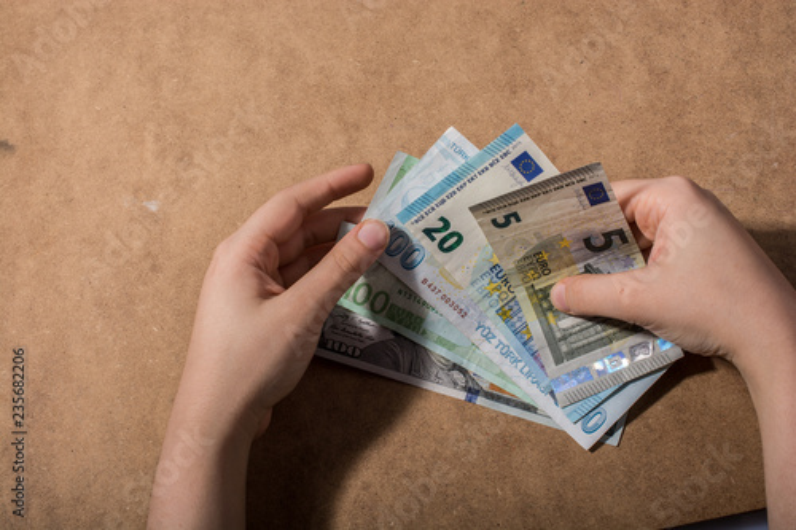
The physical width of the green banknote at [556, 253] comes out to 58 millimetres.
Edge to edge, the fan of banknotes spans 156 millimetres.
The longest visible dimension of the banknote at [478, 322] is 149 millimetres.
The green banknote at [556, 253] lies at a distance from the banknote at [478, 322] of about 49 millimetres.
